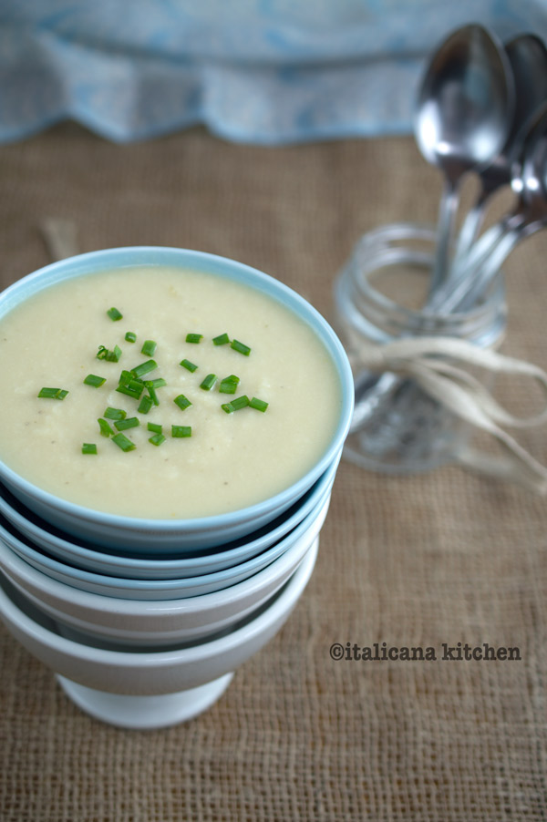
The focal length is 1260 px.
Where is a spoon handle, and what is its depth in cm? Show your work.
Position in the image: (444, 234)
Endpoints: (433, 293), (451, 180)
Size in pixels = sqrt((451 - 433)^2 + (293 - 180)^2) = 114 px
Real size: about 4.5 cm
Distance from the camera = focal length * real size / size in pixels = 1260 * 4.5 / 114 = 49.7 cm
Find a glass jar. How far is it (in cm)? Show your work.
Position in the image: (396, 316)
Endpoints: (401, 223), (405, 471)
Size in pixels = sqrt((405 - 401)^2 + (471 - 223)^2) = 248 px
Real size: about 10.0 cm
Distance from the camera = focal length * real size / size in pixels = 1260 * 10.0 / 248 = 50.8 cm
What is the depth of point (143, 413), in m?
0.356
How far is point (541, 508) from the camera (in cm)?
48.6
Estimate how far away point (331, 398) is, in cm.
36.6
